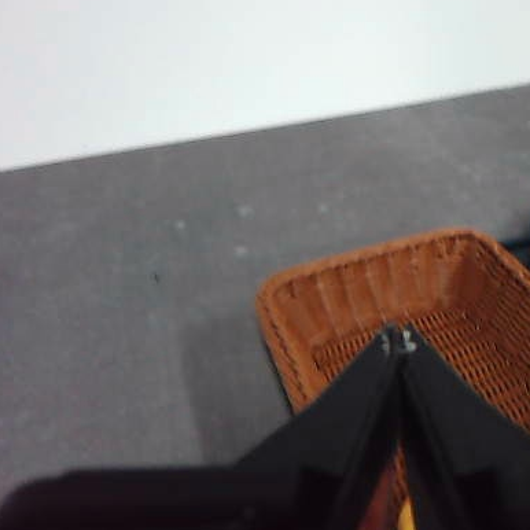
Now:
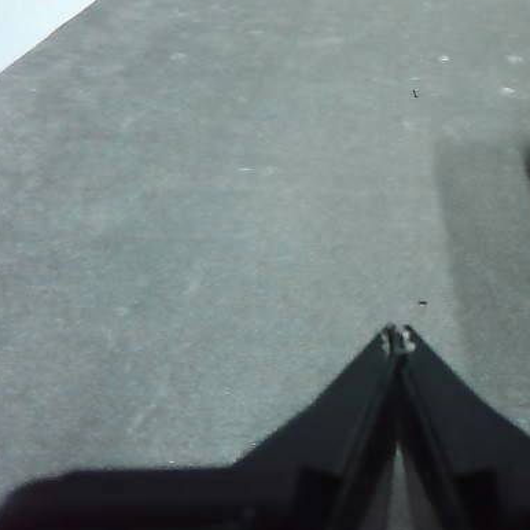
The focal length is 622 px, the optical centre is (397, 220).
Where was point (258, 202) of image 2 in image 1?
[17, 457]
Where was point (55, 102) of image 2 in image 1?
out of view
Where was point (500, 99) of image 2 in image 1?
[235, 263]
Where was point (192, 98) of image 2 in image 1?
out of view
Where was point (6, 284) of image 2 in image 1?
out of view
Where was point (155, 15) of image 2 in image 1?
out of view
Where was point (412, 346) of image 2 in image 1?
on the gripper
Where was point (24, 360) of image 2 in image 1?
out of view
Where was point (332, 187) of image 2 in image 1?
[88, 416]
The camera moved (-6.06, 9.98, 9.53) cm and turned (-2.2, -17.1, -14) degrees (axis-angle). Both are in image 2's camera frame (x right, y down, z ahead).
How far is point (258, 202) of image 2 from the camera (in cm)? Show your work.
Same point in image 1: (17, 457)
Lens distortion: small
Corrected for the turn = (17, 457) rotated by (2.2, 17.1, 14) degrees = (204, 338)
Disparity in y = 338 - 202 = 136 px
Pixels from centre = 338 - 220 = 118 px
Depth = (focal length * move down - pixels from centre * move ahead) / disparity = (622 * 9.98 - 118 * 9.53) / 136 = (6207.56 - 1124.54) / 136 = 5083.02 / 136 = 37.4 cm
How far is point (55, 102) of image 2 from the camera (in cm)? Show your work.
Same point in image 1: out of view, so can't triangulate
Estimated depth: about 47.6 cm
